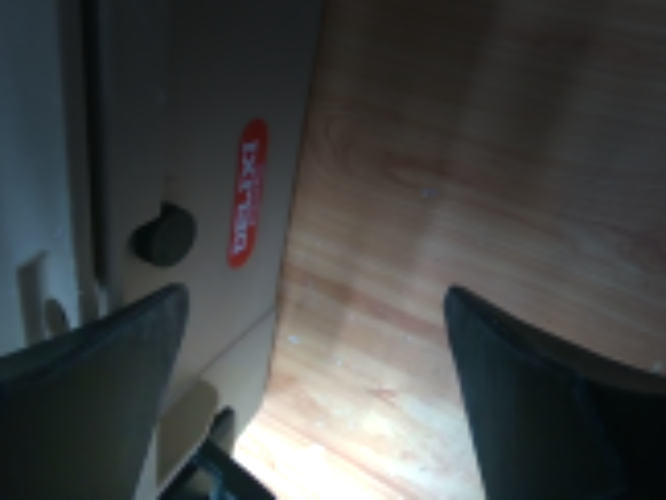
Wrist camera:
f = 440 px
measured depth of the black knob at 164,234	14.5 cm
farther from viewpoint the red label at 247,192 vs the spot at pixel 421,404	the spot at pixel 421,404
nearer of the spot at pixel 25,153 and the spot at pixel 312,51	the spot at pixel 25,153
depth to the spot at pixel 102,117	9.6 cm
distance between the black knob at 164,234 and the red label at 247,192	7.2 cm
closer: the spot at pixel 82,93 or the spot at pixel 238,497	the spot at pixel 82,93
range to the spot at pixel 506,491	10.0 cm
